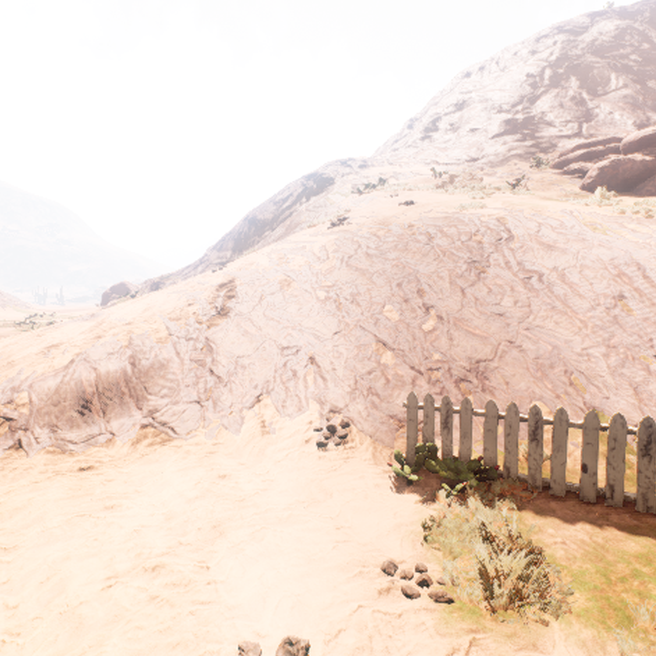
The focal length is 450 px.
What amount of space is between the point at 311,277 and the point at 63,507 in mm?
6956

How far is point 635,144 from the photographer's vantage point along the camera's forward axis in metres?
17.0

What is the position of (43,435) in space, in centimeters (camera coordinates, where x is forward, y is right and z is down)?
(628, -422, 159)

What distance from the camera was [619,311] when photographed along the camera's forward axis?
28.2 feet

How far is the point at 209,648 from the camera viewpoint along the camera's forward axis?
291 cm

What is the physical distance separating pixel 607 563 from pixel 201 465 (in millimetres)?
4581

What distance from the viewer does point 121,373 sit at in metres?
7.42

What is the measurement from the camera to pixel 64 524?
4.43 metres

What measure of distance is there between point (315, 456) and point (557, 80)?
3419 centimetres

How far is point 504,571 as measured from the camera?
364 centimetres

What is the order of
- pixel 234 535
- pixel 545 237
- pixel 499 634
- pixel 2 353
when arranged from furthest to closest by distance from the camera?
pixel 545 237 → pixel 2 353 → pixel 234 535 → pixel 499 634

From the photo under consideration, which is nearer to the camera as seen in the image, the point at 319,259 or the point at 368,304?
the point at 368,304

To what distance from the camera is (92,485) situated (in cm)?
531

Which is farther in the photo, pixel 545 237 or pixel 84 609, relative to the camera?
pixel 545 237

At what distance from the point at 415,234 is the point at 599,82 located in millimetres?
27162

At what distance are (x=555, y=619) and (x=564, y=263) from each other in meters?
7.96

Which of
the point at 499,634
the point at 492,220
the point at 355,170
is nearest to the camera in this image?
the point at 499,634

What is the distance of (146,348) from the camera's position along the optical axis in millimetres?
8028

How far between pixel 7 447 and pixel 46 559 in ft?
9.39

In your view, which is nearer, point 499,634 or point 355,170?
point 499,634

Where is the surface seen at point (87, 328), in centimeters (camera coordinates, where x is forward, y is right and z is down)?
(884, -500, 1)

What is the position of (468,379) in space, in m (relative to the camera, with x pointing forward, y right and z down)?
(7.49, 2.27, 0.85)

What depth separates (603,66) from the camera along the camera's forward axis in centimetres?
3105
